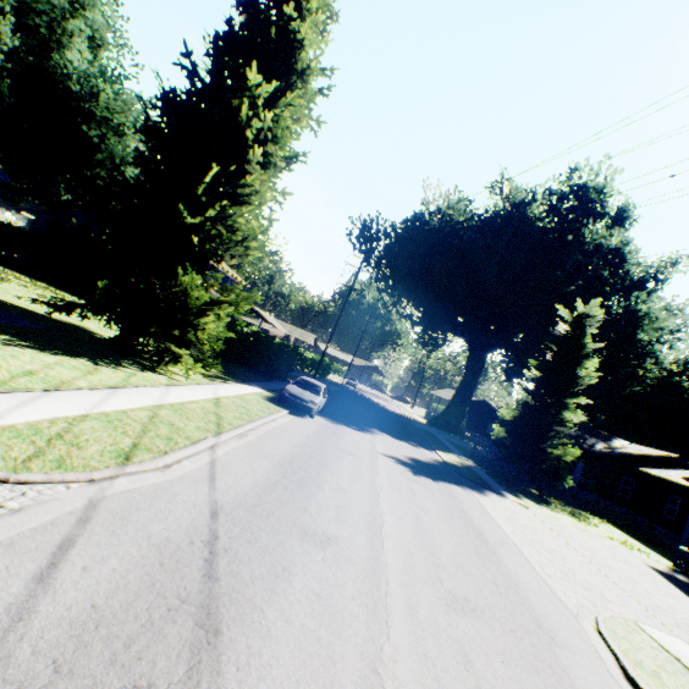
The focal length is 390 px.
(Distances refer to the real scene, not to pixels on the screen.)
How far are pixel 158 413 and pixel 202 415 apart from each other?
5.02 ft

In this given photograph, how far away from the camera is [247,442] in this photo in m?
10.8

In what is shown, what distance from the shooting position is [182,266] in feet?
58.5

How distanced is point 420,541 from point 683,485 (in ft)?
88.5

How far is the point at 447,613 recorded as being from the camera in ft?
19.6

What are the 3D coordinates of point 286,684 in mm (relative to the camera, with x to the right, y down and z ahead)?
(-538, 3200, 3596)

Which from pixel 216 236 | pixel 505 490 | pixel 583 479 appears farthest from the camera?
pixel 583 479

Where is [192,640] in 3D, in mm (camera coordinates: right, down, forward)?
(-1439, 2823, 3694)

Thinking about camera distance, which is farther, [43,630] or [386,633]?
[386,633]

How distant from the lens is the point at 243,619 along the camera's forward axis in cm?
420

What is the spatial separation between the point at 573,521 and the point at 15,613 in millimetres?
24437

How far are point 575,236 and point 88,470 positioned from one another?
5316 centimetres

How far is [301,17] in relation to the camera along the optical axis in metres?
16.8

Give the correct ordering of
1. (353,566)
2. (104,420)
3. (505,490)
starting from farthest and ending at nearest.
(505,490) → (104,420) → (353,566)

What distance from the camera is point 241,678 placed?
3485 millimetres

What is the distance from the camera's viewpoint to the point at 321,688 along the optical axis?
3.70 metres

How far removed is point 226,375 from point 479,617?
702 inches

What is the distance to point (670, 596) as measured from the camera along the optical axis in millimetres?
12692

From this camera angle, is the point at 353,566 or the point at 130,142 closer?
the point at 353,566

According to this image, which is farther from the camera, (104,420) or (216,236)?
(216,236)

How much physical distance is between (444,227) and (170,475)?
50.6 metres

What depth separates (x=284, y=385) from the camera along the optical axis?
27342 mm

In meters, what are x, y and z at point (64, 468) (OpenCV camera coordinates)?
(-3.96, 1.77, 5.67)
